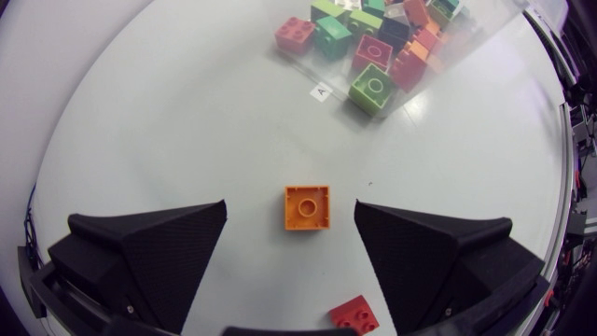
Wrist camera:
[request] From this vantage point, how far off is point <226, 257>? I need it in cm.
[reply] 15.8
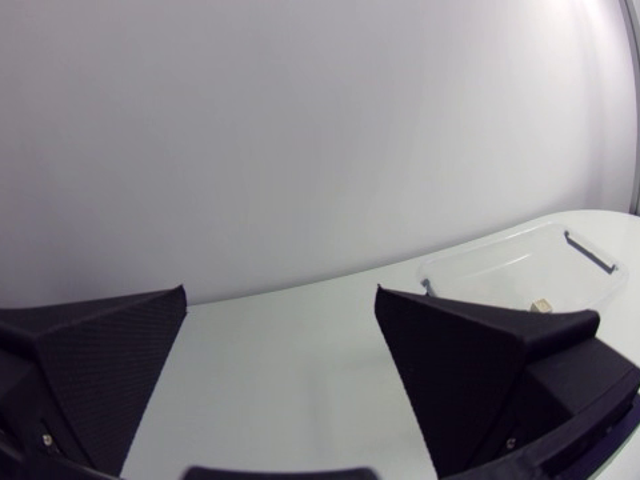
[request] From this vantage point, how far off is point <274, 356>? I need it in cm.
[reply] 50.7
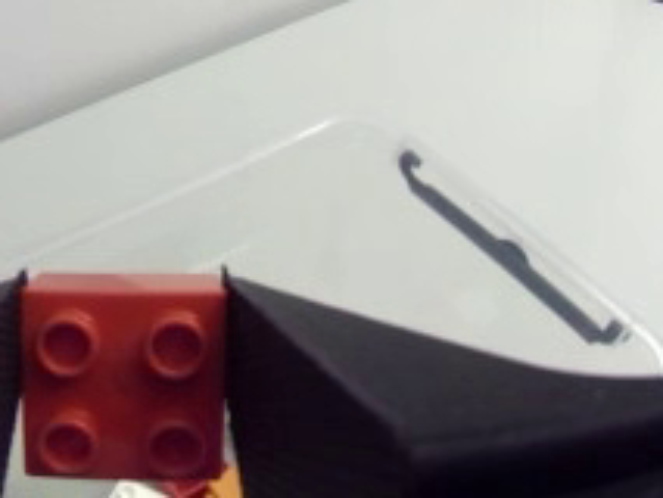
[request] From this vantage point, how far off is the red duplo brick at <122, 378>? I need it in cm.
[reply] 10.1
